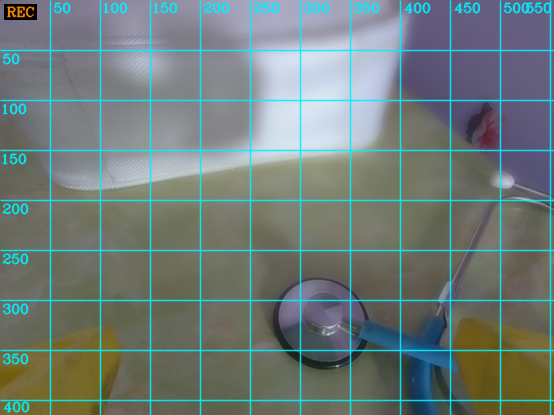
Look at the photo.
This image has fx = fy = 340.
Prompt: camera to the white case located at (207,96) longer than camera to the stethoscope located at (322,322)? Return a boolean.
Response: true

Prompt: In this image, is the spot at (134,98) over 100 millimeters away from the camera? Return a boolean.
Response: true

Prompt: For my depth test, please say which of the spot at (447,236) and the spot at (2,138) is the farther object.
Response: the spot at (2,138)

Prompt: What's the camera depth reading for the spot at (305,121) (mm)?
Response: approx. 215 millimeters

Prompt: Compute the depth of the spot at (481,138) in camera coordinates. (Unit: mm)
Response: approx. 322 millimeters

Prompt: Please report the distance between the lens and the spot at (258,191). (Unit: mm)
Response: approx. 224 millimeters

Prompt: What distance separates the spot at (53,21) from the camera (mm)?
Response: approx. 170 millimeters

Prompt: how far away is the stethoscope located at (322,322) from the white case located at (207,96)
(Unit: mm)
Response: approx. 129 millimeters

